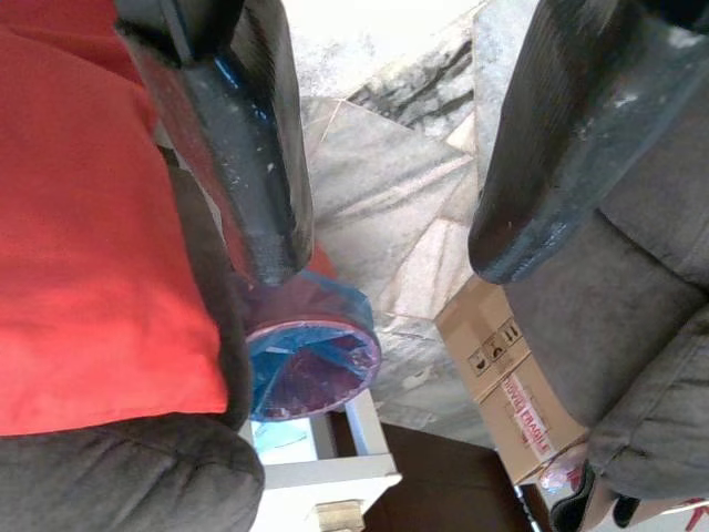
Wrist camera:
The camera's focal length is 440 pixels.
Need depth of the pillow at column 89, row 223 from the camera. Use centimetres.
roughly 24.4 centimetres
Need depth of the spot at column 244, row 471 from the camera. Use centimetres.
roughly 30.4 centimetres
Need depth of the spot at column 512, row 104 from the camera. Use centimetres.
roughly 8.0 centimetres
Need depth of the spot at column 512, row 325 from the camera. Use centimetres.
roughly 93.2 centimetres
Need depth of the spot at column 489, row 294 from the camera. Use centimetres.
roughly 99.7 centimetres
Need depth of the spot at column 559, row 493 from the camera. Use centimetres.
roughly 74.2 centimetres
